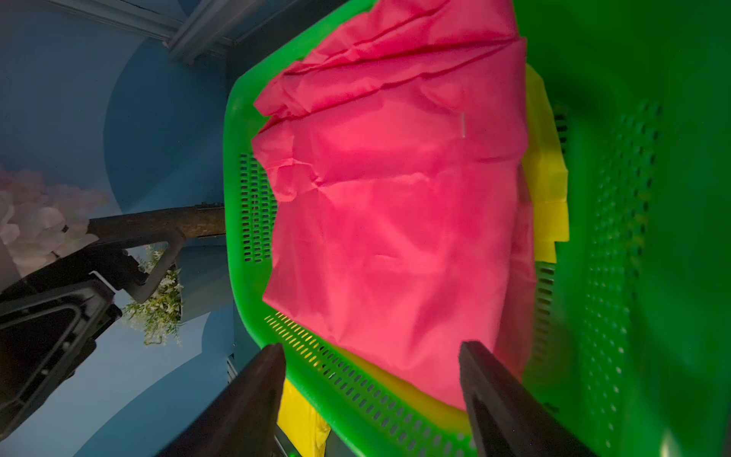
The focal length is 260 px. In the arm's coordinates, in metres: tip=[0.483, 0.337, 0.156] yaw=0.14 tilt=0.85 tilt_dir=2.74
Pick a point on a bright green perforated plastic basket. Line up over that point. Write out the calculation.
Bright green perforated plastic basket: pixel (628, 372)
Spot straight below the gripper: (444, 317)
Offset right in the image ≈ 0.070 m
Offset up in the image ≈ -0.006 m
Image right, in the arm's axes = (cos(yaw), sin(yaw)) = (cos(0.14), sin(0.14)) = (0.990, 0.140)
Image up, in the arm's axes = (-sin(yaw), cos(yaw)) = (-0.140, 0.990)
Move = offset right × image right + offset up × image up = 0.070 × (0.990, 0.140) + (-0.006) × (-0.140, 0.990) = (0.070, 0.004) m
Target = tip + move = (0.483, 0.337) + (0.070, 0.004) = (0.553, 0.341) m
Length of the move = √(0.070² + 0.004²) = 0.070 m
Lined up before the move (within 0.02 m)? 0.070 ≥ 0.02, so no
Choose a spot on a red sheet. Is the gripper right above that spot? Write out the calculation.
Red sheet: pixel (392, 141)
Spot straight below the gripper: (444, 317)
Offset right in the image ≈ -0.029 m
Offset up in the image ≈ 0.089 m
Image right, in the arm's axes = (cos(yaw), sin(yaw)) = (cos(0.14), sin(0.14)) = (0.990, 0.140)
Image up, in the arm's axes = (-sin(yaw), cos(yaw)) = (-0.140, 0.990)
Move = offset right × image right + offset up × image up = -0.029 × (0.990, 0.140) + 0.089 × (-0.140, 0.990) = (-0.041, 0.084) m
Target = tip + move = (0.483, 0.337) + (-0.041, 0.084) = (0.442, 0.421) m
Length of the move = √((-0.041)² + 0.084²) = 0.093 m
Lined up (within 0.02 m)? 0.093 ≥ 0.02, so no
